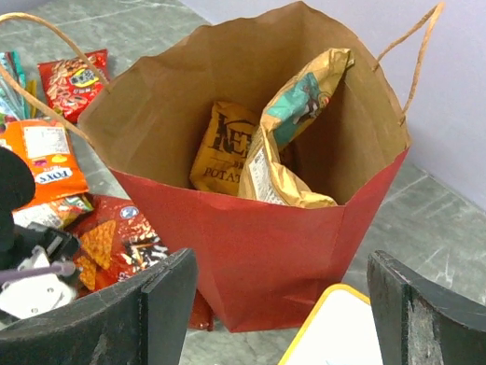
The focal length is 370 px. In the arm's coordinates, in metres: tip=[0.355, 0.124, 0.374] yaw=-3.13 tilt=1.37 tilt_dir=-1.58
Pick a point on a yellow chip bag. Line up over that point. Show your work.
Yellow chip bag: pixel (217, 167)
Where the gripper would land: (259, 356)
Gap right in the picture ~ -0.073 m
Gap up in the picture ~ 0.241 m
Picture right, in the arm's axes = (cos(yaw), sin(yaw)) = (cos(-3.13), sin(-3.13)) = (-1.000, -0.012)
Picture up, in the arm's axes = (-sin(yaw), cos(yaw)) = (0.012, -1.000)
Move = gap right * picture right + gap up * picture up = -0.073 * (-1.000, -0.012) + 0.241 * (0.012, -1.000) = (0.076, -0.240) m
Target = tip + move = (0.355, 0.124) + (0.076, -0.240) = (0.431, -0.116) m
Length of the move = sqrt(0.076**2 + (-0.240)**2) = 0.252 m
Lined up to begin with (within 0.02 m)? 0.252 >= 0.02, so no
